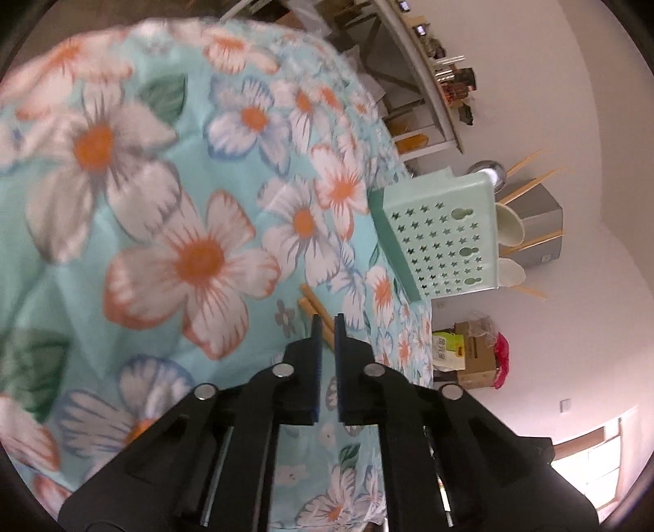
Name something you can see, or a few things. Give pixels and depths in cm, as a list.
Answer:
- grey cabinet [540,221]: 154.1 cm
- mint-green perforated utensil basket [446,242]: 27.6 cm
- tablecloth [196,184]: 9.6 cm
- chopsticks [312,305]: 14.6 cm

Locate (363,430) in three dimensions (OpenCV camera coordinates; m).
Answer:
(0.029, 0.144, 0.177)

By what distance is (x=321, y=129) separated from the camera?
0.615 feet

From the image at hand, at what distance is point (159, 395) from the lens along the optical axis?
6.4 centimetres

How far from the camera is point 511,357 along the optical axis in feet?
4.837

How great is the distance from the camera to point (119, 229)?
0.207 feet

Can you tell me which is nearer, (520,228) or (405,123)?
(520,228)

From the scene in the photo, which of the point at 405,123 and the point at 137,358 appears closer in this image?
the point at 137,358

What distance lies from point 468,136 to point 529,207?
2.754 ft

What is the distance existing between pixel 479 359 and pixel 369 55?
2.408 m

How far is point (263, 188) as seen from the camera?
5.16 inches

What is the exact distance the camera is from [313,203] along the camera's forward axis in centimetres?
17.5

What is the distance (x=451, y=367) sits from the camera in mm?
1371

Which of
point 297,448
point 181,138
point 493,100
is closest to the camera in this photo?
point 181,138

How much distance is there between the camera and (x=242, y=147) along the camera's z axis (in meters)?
0.121

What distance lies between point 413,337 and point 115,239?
36.8 centimetres

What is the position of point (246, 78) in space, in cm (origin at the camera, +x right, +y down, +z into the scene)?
(-5.3, -11.7, 12.4)

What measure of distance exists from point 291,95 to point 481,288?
33.8 centimetres
